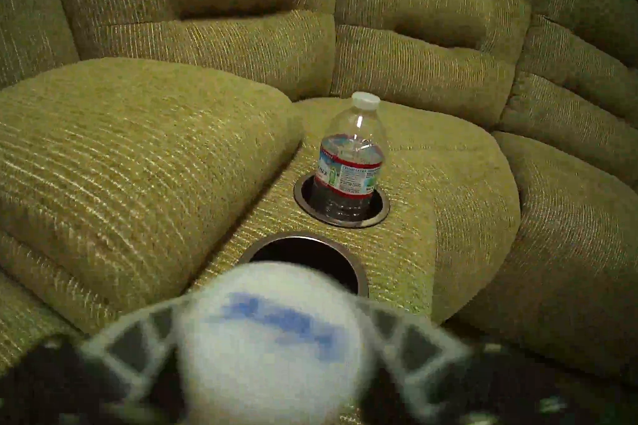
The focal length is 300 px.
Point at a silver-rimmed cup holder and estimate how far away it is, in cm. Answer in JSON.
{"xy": [317, 252], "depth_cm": 28.4}
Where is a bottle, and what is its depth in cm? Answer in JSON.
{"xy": [353, 153], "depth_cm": 28.5}
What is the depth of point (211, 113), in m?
0.276
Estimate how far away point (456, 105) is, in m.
0.886
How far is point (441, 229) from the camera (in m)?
0.478
